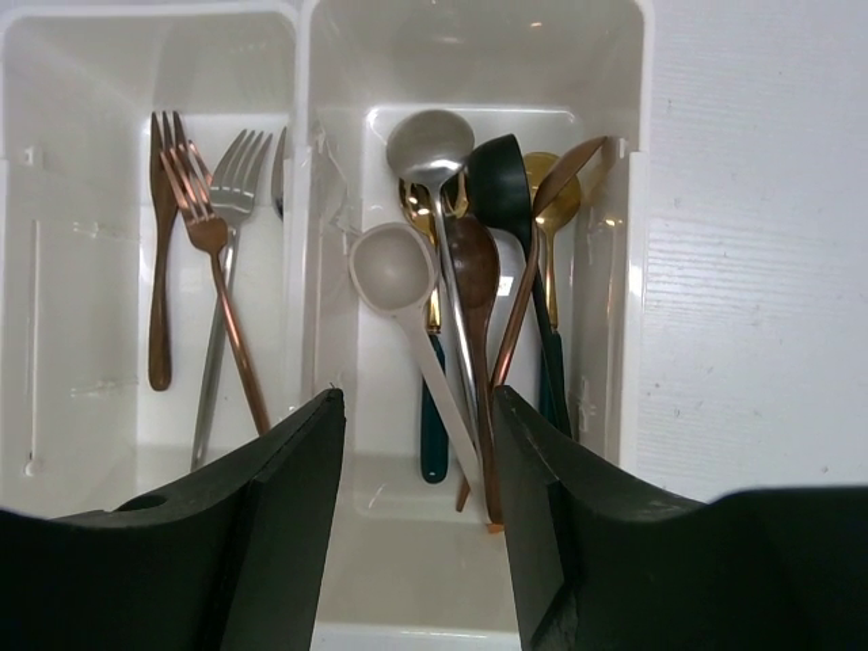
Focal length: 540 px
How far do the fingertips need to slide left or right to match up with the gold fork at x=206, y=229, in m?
0.127 m to the left.

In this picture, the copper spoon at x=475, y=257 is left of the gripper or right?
Right.

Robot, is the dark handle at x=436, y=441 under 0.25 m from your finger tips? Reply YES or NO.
YES.

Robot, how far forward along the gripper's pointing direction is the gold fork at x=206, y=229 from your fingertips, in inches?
6.4 in.

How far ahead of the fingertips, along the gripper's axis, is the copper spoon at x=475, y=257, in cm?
13.0 cm.

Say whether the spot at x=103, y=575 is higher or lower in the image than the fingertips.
Lower.

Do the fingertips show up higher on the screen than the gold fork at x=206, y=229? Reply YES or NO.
NO.

